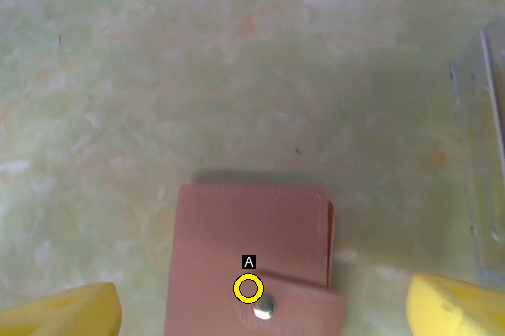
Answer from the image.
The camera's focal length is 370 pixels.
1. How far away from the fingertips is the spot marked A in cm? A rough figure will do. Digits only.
7
